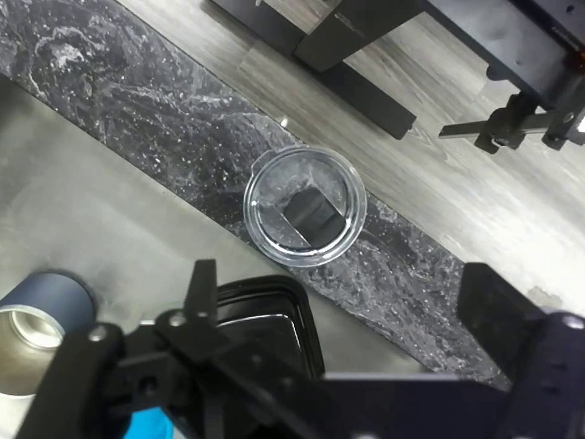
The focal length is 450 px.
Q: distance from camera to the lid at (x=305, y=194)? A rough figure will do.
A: 32 centimeters
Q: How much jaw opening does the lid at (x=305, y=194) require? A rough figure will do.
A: 9 centimeters
